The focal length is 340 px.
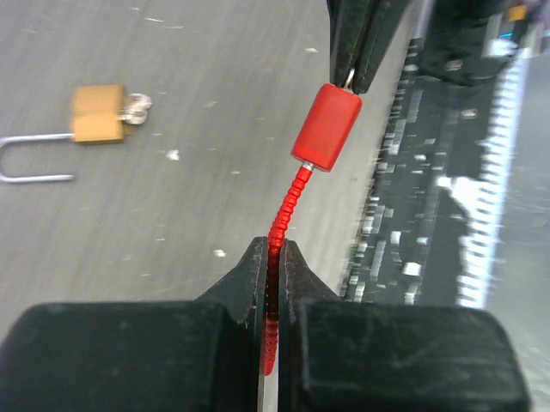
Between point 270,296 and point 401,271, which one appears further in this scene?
point 401,271

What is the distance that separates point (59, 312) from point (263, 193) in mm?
296

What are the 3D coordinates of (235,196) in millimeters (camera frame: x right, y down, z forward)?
(-39, -11, 327)

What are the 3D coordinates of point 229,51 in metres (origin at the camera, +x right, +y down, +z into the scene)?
(-0.048, -0.166, 0.356)

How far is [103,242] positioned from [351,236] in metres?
0.234

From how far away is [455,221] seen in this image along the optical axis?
1.087ft

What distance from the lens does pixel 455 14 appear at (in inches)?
14.32

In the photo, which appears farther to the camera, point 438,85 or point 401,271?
point 438,85

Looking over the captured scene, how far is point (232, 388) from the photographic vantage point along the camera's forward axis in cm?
5.5

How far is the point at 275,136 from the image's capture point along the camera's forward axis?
1.117 ft

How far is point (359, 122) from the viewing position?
0.348 meters

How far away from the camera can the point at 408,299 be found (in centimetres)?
31.6

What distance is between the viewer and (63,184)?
0.320 meters

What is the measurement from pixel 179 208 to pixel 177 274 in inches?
2.44

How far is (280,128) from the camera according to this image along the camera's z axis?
0.342 meters

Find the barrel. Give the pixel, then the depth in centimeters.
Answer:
(327, 128), 12.3 centimeters

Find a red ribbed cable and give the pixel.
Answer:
[284,210]

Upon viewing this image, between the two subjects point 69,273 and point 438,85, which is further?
point 438,85

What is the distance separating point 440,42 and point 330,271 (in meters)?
0.276

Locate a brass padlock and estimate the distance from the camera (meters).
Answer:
[98,112], 0.317 meters
